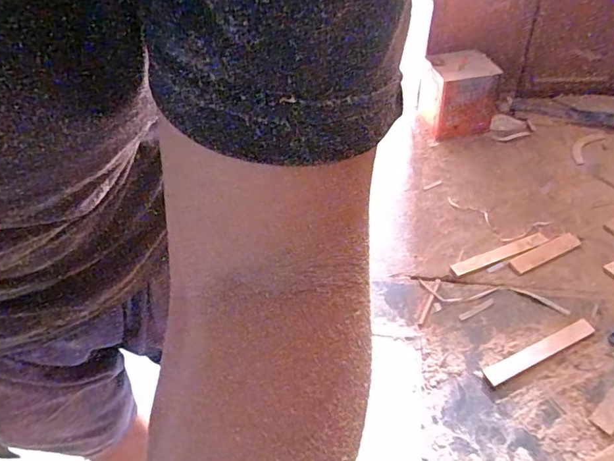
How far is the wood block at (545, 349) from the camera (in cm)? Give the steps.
Opposite edges: (485, 379), (592, 325)
Real span ≈ 30.2 cm
Apparent span = √((592 − 485)² + (379 − 325)²) = 120 px
Focal length ≈ 460 px
Distance from the camera = focal length × real span / apparent span = 460 × 30.2 / 120 = 115.8 cm
